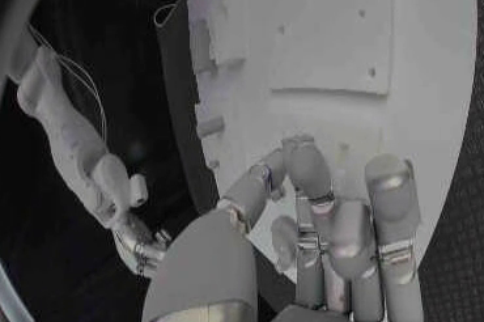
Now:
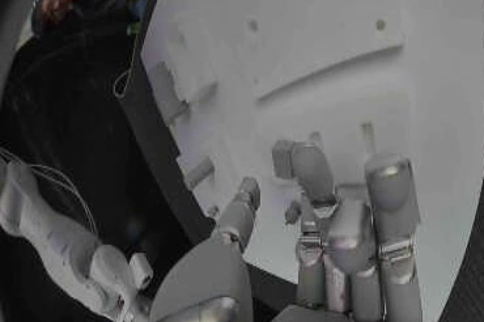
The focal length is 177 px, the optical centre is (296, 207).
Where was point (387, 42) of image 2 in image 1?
[374, 88]
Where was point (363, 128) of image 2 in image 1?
[342, 149]
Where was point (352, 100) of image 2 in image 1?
[339, 122]
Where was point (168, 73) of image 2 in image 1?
[207, 32]
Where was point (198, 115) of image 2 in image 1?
[223, 78]
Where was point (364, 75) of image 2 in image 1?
[355, 106]
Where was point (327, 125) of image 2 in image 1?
[317, 134]
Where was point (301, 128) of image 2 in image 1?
[298, 128]
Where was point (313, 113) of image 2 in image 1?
[309, 120]
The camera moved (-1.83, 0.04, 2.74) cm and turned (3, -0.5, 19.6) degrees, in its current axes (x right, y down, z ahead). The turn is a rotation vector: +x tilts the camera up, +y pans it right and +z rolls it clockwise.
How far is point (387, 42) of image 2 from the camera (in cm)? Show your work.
Same point in image 1: (374, 88)
Lens distortion: too large to triangulate
Estimated depth ~ 6.7 cm
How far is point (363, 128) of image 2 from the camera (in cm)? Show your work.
Same point in image 1: (342, 149)
Lens distortion: too large to triangulate
Estimated depth ~ 10.2 cm
